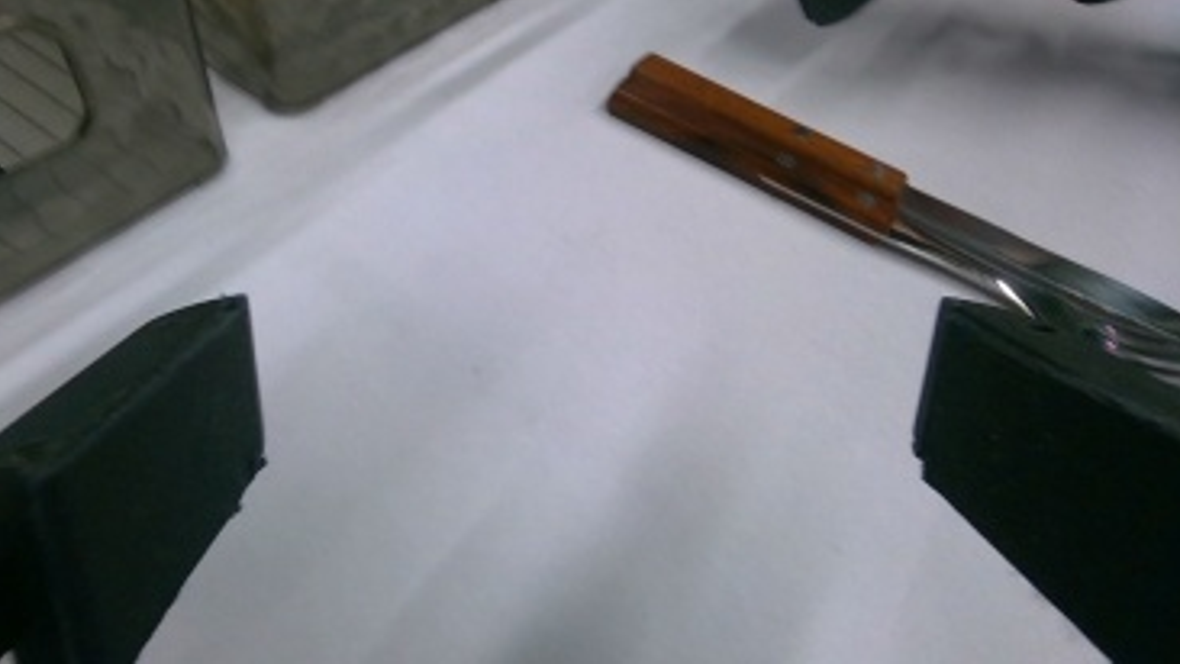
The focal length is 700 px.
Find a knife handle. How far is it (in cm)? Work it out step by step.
Pixel: (675, 104)
Opposite edges: (622, 81), (899, 212)
Apparent size = √((899 - 622)² + (212 - 81)²) = 306 px
Physical size ≈ 9.7 cm
Depth = focal length · physical size / apparent size = 700 · 9.7 / 306 = 22.2 cm
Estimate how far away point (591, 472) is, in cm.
15.7
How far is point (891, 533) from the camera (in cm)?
15.6
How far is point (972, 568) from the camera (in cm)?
15.3
